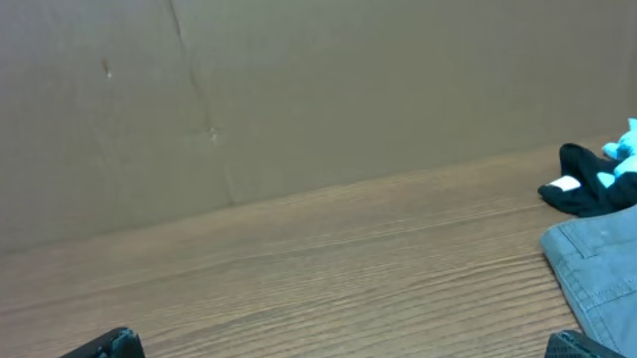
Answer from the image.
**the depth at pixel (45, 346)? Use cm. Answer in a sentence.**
Pixel (45, 346) has a depth from the camera of 42.5 centimeters.

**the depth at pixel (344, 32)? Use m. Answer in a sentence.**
The range from the camera to pixel (344, 32) is 0.554 meters.

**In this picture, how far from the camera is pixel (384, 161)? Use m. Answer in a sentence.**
The estimated depth of pixel (384, 161) from the camera is 0.626 meters.

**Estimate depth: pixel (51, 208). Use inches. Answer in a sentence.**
The range from the camera to pixel (51, 208) is 24.6 inches.

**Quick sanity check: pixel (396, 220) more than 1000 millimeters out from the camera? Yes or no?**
no

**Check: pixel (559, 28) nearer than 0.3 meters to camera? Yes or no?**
no

